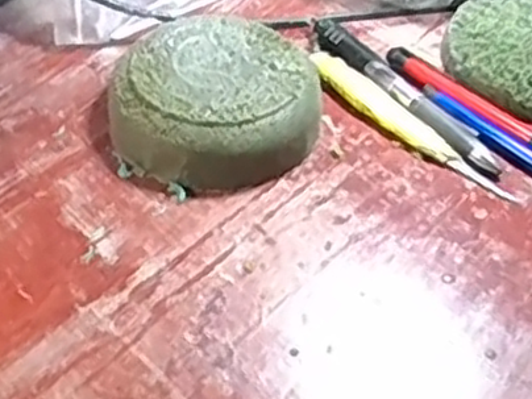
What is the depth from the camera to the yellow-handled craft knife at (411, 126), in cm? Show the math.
Edge pixels: (318, 51), (506, 200)
Physical size across the line of sight ~ 12.5 cm
Size in pixels = sqrt((506 - 318)**2 + (200 - 51)**2) = 240 px
Focal length ~ 870 px
Distance = focal length * physical size / size in pixels = 870 * 12.5 / 240 = 45.3 cm
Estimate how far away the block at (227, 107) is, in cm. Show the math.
Edge pixels: (106, 107), (322, 107)
Physical size across the line of sight ~ 11.0 cm
Size in pixels = 322 - 106 = 216 px
Distance = focal length * physical size / size in pixels = 870 * 11.0 / 216 = 44.3 cm
